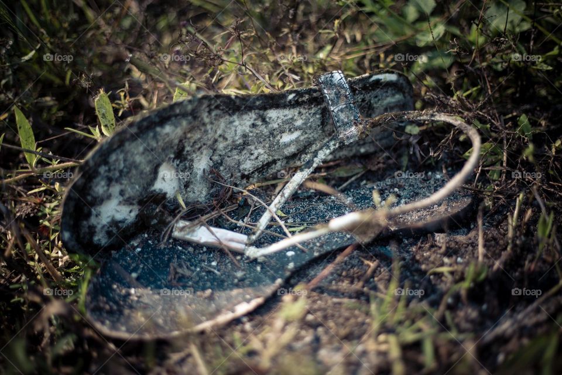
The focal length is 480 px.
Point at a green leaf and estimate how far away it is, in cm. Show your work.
Position in the image: (26, 136)
Endpoints: (16, 106), (34, 166)
Apparent size = sqrt((34 - 16)**2 + (166 - 106)**2) = 63 px
Real size ~ 3.9 cm
Distance = focal length * real size / apparent size = 480 * 3.9 / 63 = 29.7 cm
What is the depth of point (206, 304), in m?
0.252
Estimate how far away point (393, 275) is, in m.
0.256
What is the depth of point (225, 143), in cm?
29.3
